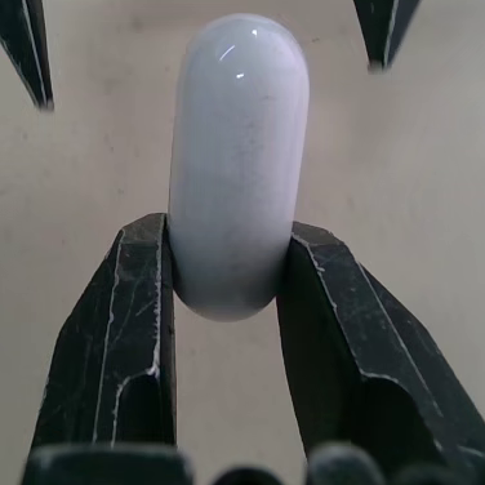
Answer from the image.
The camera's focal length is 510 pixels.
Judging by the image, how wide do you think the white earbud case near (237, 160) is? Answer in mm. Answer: 21
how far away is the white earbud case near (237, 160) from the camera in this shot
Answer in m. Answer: 0.076
